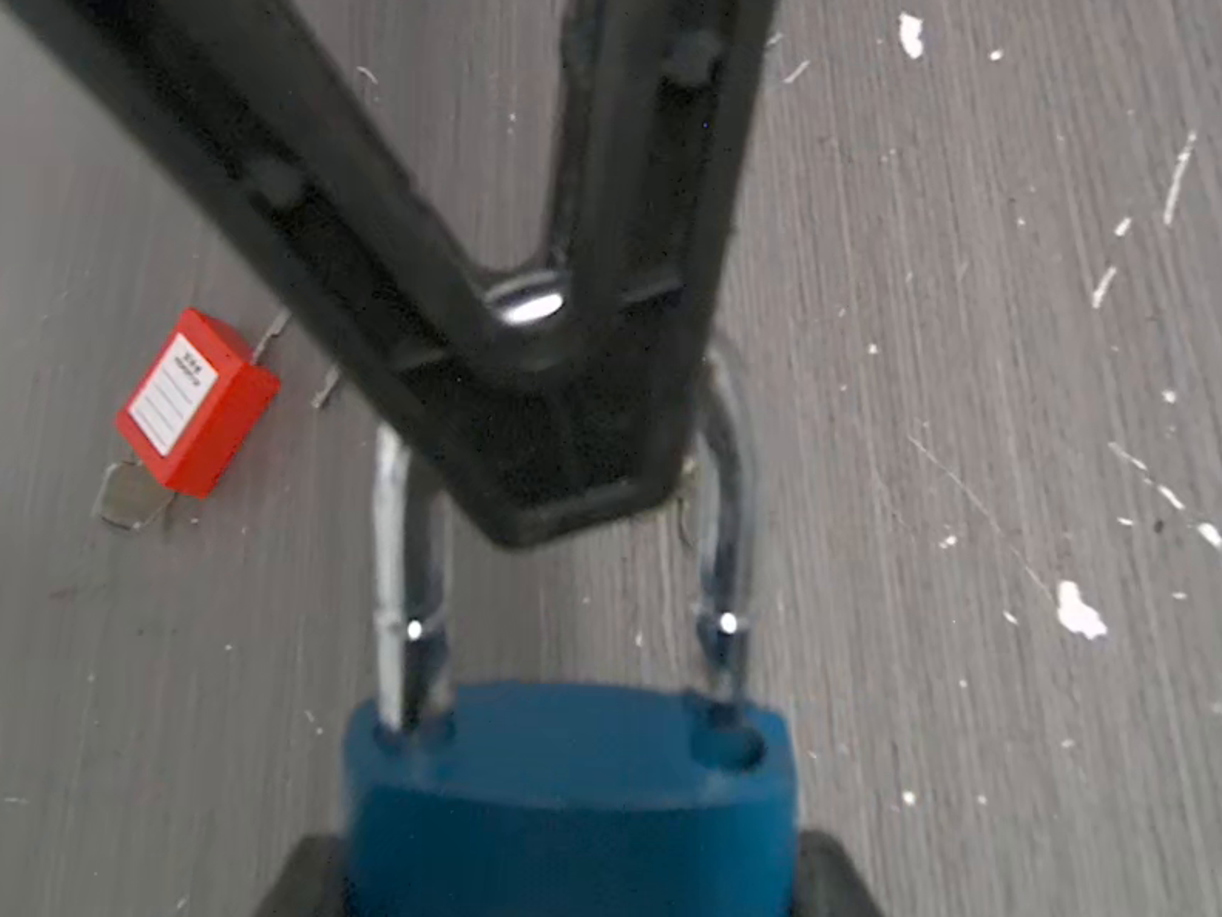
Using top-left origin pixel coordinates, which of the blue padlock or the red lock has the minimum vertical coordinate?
The red lock.
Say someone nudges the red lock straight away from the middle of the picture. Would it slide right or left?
Left.
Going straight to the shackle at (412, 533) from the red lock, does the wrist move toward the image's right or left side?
Right.
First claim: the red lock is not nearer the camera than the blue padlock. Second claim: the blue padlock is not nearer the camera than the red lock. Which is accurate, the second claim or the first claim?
The first claim.
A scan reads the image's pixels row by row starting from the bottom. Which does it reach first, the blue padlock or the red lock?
The blue padlock.
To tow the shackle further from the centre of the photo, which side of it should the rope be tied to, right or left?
Left.
